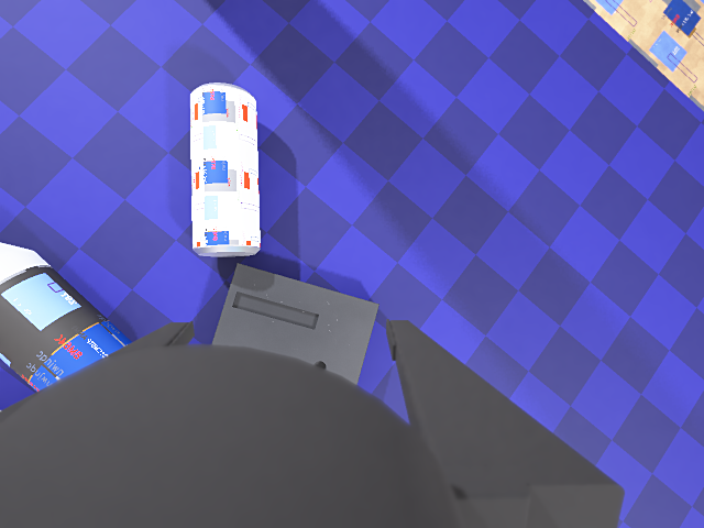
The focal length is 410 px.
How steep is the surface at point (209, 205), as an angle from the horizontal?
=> 20°
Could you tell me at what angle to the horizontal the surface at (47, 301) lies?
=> 46°
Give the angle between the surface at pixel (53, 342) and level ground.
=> 17°
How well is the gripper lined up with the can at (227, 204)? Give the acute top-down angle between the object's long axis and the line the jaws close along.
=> 88°
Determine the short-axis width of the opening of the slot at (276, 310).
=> 1.3 centimeters
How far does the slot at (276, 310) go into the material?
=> 0.3 centimeters
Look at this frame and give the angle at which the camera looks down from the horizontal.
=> 81°
